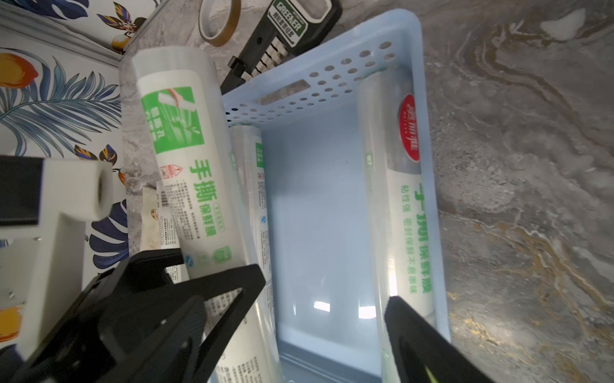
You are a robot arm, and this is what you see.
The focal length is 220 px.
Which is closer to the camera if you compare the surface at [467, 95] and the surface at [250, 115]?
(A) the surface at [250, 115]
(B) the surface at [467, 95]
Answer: (B)
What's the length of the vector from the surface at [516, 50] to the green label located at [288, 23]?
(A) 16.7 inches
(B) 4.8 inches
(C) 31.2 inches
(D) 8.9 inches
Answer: (D)
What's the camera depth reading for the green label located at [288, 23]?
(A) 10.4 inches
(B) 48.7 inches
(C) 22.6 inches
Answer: (A)
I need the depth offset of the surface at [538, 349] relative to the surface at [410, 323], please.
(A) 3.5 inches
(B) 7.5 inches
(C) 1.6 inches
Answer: (A)
